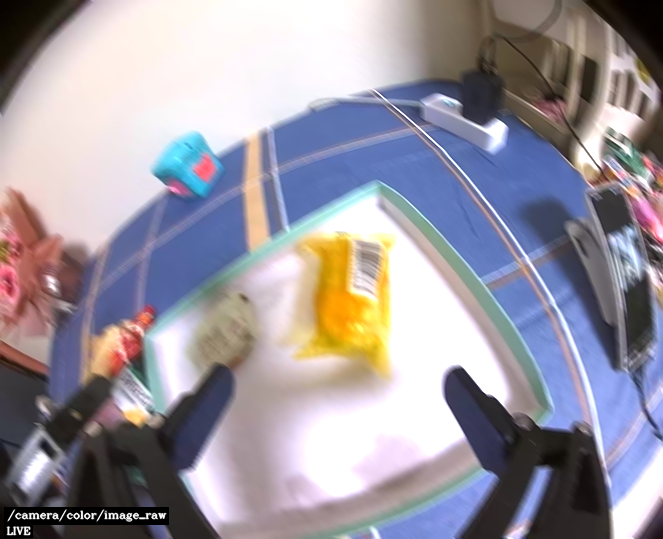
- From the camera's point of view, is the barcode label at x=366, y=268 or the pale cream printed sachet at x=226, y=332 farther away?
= pale cream printed sachet
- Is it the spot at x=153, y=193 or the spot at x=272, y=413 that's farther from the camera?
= spot at x=153, y=193
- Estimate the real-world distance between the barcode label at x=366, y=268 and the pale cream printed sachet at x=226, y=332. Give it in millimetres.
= 129
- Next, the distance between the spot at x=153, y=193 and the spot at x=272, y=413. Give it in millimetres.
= 489
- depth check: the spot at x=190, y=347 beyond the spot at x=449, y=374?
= Yes
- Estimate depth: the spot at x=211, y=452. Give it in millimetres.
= 179
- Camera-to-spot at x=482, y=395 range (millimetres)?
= 76
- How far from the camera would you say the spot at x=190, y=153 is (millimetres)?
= 282
